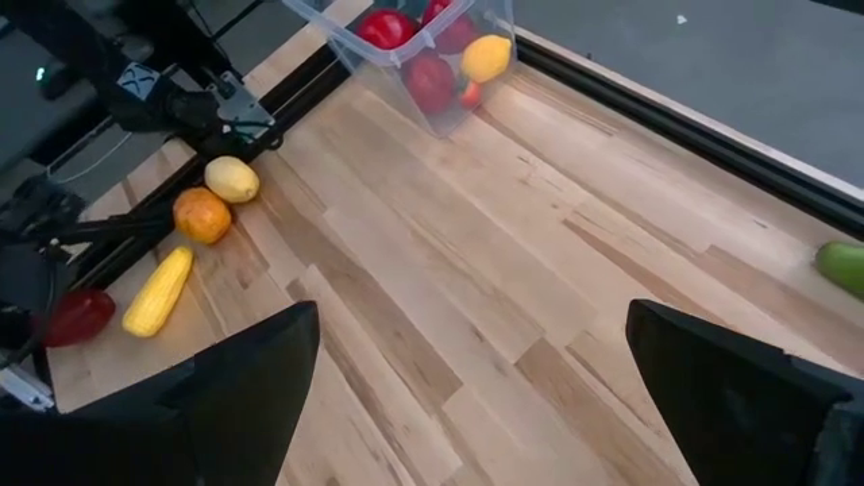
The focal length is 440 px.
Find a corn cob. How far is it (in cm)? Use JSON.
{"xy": [159, 292], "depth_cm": 53.3}
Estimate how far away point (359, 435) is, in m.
0.411
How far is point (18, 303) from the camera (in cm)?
40.6
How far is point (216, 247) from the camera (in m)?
0.580
